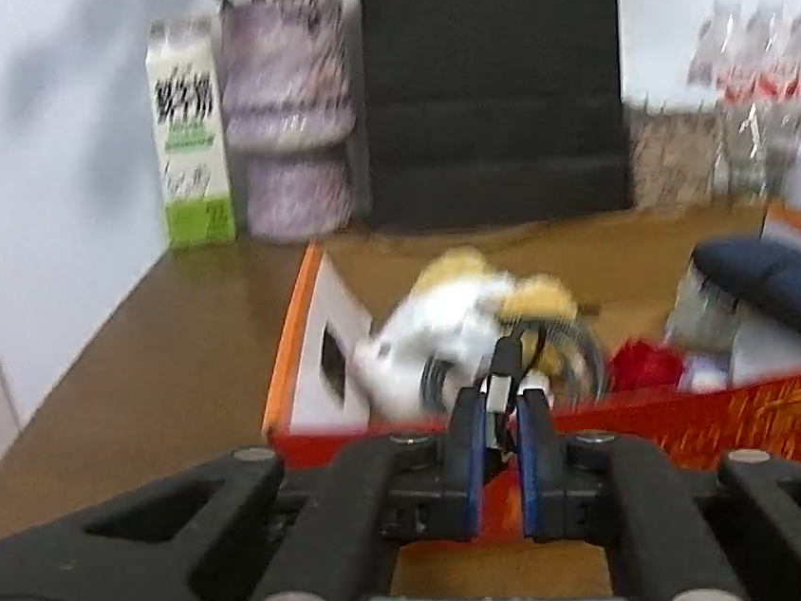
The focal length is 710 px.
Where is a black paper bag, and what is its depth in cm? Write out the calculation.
Pixel: (489, 11)
Edges: (363, 70), (619, 57)
Span in pixels = √((619 - 363)² + (70 - 57)²) = 256 px
True span ≈ 24.9 cm
Distance from the camera = focal length × true span / span in pixels = 710 × 24.9 / 256 = 69.1 cm
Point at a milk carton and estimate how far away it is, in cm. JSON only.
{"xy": [183, 71], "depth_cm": 64.6}
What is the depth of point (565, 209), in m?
0.716
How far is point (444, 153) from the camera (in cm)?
69.0
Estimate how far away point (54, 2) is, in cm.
68.9
